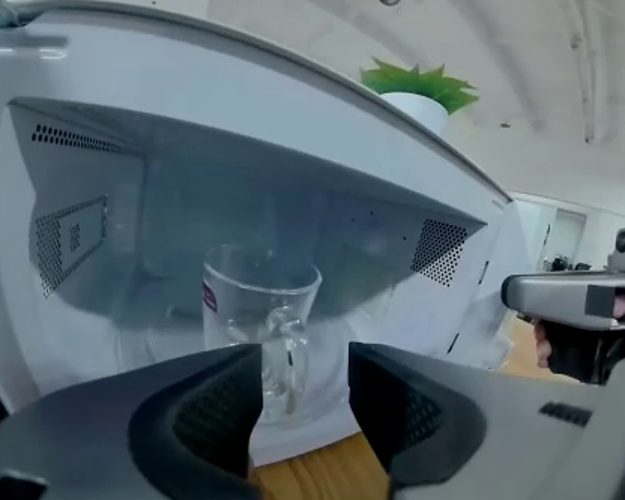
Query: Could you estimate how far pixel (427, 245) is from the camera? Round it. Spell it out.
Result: Twenty-two centimetres.
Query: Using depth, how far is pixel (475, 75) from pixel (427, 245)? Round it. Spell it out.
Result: Five hundred twenty-two centimetres.
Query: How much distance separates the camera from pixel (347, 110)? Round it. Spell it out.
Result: Eight centimetres.
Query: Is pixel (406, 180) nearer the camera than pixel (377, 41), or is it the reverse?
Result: Pixel (406, 180).
